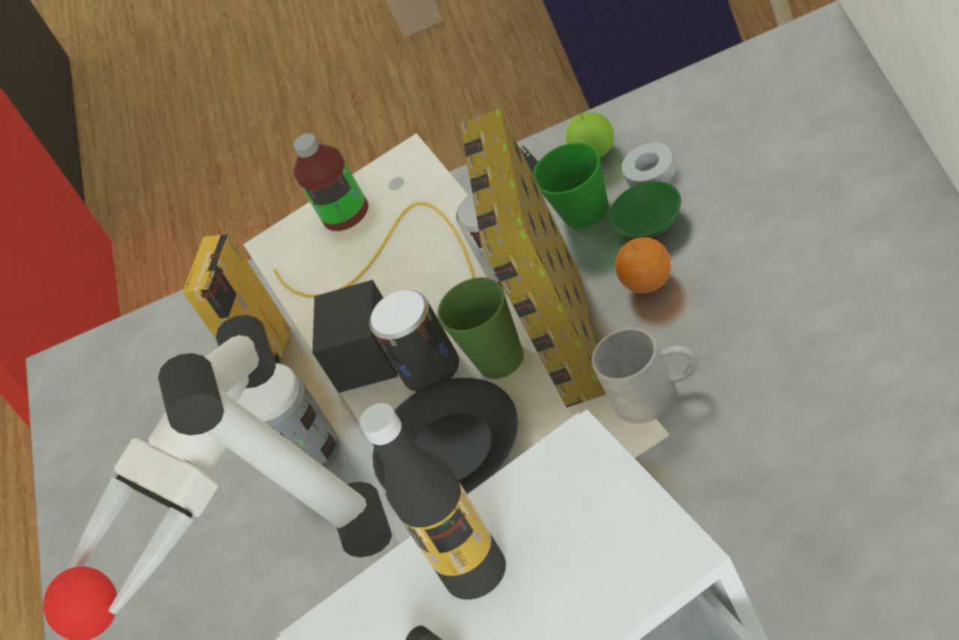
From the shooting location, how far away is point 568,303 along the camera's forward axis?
215.7 centimetres

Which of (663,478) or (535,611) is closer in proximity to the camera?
(535,611)

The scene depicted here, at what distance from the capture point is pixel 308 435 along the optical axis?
7.419 ft

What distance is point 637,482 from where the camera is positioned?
175.7 centimetres

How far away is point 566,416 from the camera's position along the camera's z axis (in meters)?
2.22

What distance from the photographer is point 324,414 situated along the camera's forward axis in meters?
2.30

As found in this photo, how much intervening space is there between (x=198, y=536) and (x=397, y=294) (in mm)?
370

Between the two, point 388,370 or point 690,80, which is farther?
point 690,80

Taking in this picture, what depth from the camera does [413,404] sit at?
228.9 cm

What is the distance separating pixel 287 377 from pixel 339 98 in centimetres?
197.0

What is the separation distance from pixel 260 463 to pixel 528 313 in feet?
1.18

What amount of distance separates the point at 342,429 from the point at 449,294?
0.22 m

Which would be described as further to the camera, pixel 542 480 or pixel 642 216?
pixel 642 216

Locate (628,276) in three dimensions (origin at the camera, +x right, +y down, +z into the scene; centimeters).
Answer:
(17.3, -5.0, 226.2)

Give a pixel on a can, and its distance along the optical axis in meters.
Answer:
(413, 339), 2.248 meters

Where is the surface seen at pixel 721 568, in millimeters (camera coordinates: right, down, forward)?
(207, 213, 1671)

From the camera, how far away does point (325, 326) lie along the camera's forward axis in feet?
7.66

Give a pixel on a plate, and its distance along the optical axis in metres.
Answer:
(460, 427), 2.258 metres

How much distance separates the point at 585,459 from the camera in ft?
5.89
